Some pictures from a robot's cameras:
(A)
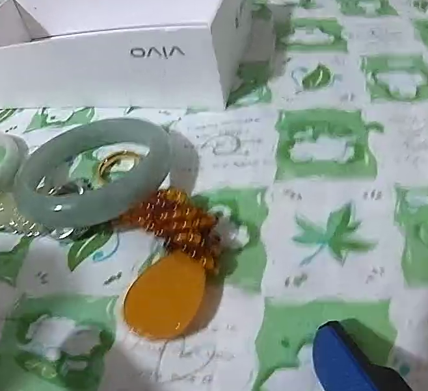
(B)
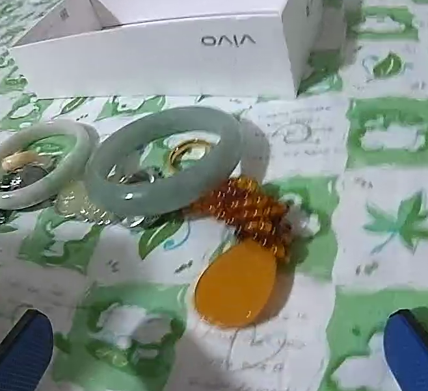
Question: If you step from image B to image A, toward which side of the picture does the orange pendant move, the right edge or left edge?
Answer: left edge

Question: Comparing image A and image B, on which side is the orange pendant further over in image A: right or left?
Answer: left

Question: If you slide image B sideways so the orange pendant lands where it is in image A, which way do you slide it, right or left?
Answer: left

